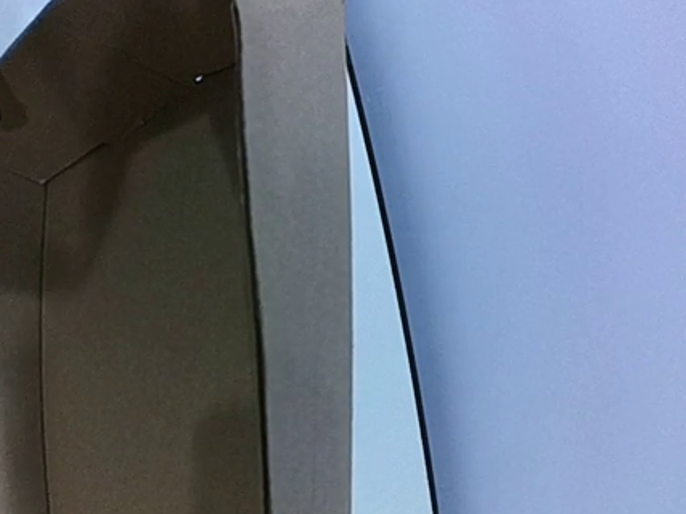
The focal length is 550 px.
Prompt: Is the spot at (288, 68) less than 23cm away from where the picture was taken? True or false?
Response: True.

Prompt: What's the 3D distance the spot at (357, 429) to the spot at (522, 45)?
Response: 33.3cm.

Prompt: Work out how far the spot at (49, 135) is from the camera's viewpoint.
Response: 19.1cm.

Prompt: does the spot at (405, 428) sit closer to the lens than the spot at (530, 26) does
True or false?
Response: False.

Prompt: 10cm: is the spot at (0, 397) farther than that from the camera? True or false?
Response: True.

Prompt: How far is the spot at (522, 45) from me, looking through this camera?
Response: 41.1cm.

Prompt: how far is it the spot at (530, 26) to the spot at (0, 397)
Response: 44.0cm.

